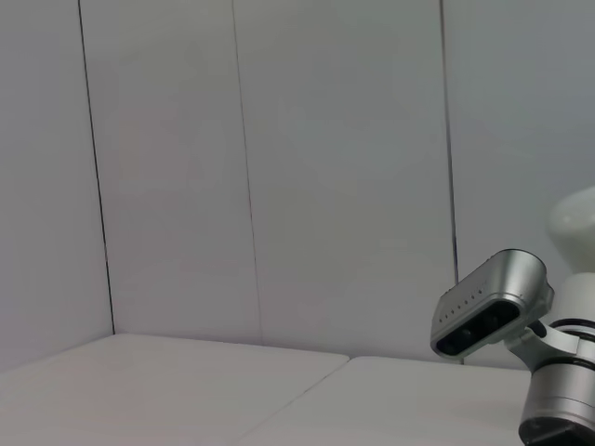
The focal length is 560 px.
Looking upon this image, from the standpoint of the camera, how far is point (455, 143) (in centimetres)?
87.9

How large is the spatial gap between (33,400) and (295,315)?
45.3 cm

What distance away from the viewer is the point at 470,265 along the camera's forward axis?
0.885 metres

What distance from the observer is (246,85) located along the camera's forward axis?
41.50 inches

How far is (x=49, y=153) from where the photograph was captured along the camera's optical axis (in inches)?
45.07

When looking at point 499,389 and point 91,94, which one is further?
point 91,94

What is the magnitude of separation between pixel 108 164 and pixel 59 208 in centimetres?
14.1

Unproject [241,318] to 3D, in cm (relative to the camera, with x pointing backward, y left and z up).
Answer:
(-111.5, 9.8, -18.1)

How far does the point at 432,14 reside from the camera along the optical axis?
880 millimetres

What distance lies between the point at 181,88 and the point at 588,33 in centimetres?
71.1

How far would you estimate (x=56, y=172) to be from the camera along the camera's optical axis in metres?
1.155

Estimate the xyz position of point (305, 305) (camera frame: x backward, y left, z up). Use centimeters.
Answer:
(-104.1, -2.6, -14.5)

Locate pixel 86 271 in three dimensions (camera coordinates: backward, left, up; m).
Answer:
(-1.206, 0.432, -0.096)

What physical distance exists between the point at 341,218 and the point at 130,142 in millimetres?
501

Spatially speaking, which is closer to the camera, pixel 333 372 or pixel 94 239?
pixel 333 372

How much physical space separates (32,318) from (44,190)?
249 mm

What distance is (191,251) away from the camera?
1155 mm

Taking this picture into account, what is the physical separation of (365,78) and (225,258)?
43.8 centimetres

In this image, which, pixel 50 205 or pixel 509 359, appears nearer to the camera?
pixel 509 359

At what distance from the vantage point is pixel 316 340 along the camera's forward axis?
103.8 centimetres

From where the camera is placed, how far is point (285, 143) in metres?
1.026
